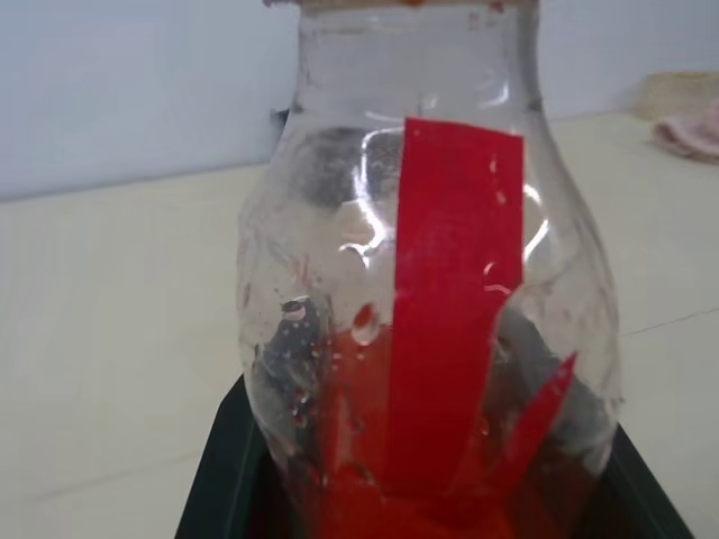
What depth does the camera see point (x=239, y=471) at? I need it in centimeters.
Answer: 6.0cm, roughly.
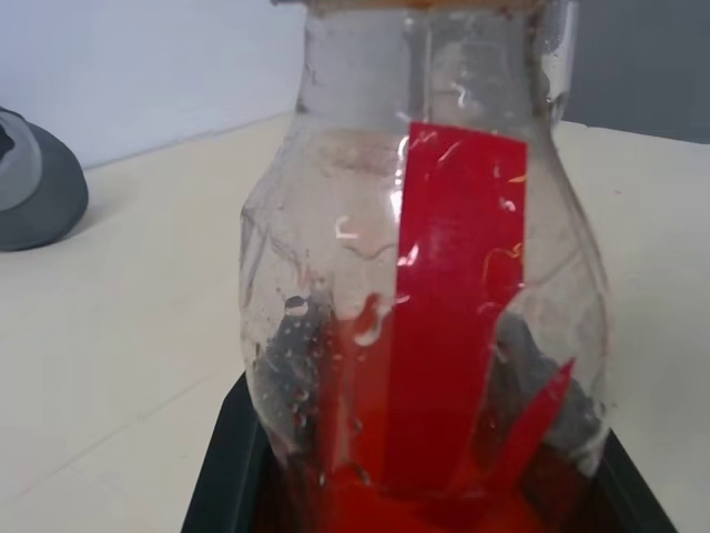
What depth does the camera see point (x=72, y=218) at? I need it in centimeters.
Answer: 36.1cm, roughly.
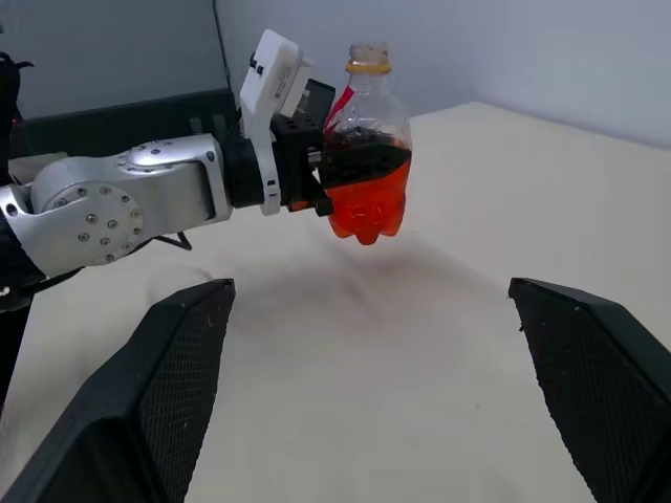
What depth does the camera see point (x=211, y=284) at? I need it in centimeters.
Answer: 9.4cm, roughly.
